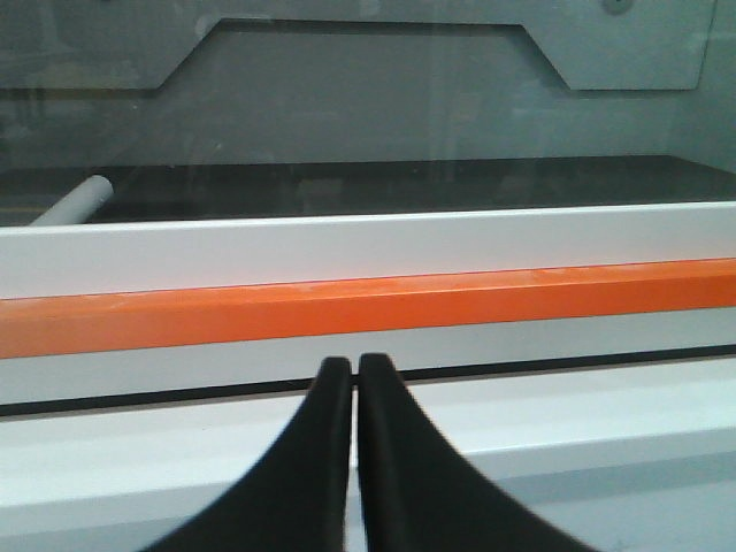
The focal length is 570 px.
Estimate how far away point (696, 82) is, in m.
1.05
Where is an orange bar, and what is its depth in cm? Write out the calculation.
Location: (185, 316)
Opposite edges: (366, 279), (369, 330)
Span in the image = √((369 − 366)² + (330 − 279)²) = 51 px
True span ≈ 2.8 cm
Distance from the camera = focal length × true span ÷ span in the image = 570 × 2.8 ÷ 51 = 31.3 cm
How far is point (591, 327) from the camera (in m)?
0.34
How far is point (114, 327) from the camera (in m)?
0.28
